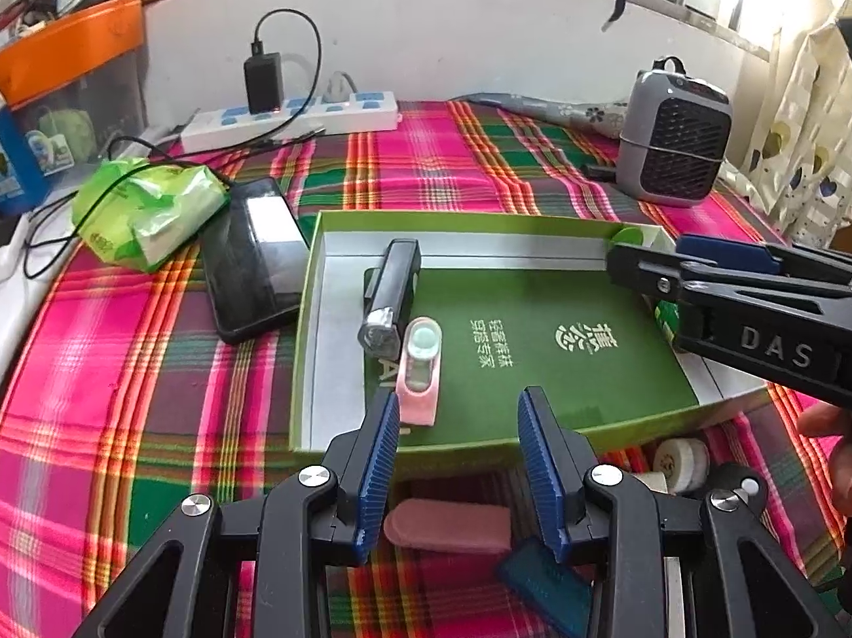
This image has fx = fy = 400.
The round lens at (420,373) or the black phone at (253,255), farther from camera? black phone
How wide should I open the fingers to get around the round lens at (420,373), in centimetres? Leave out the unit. 1.8
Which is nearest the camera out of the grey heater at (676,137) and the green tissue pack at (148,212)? green tissue pack
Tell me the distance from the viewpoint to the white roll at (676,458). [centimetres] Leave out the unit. 15.3
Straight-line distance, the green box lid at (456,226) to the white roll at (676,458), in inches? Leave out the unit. 7.0
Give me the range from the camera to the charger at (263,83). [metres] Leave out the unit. 0.355
